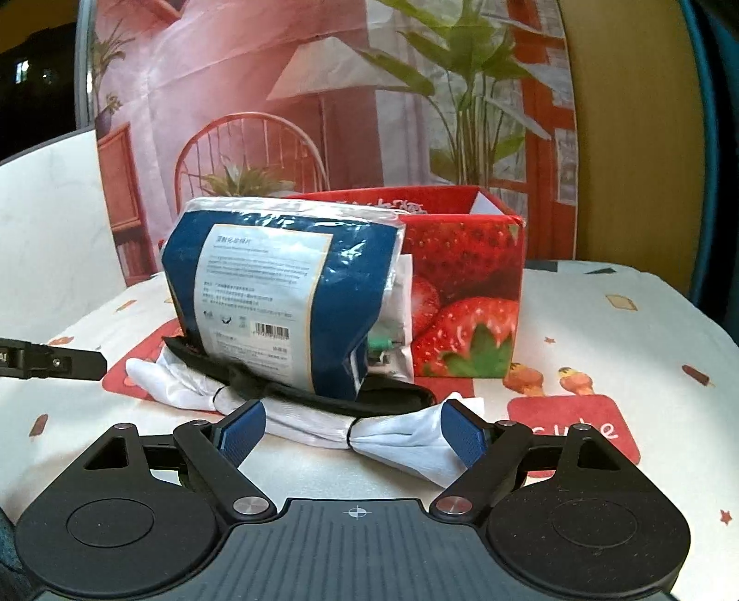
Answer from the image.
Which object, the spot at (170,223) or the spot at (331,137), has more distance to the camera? The spot at (170,223).
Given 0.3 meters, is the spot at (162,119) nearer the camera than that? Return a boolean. False
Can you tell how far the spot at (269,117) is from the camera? Roughly 0.633 meters.
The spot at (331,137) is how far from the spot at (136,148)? Roughly 0.575 meters.
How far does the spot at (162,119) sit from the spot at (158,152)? Roughly 0.092 meters.
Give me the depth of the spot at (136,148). Roughly 0.724 meters.
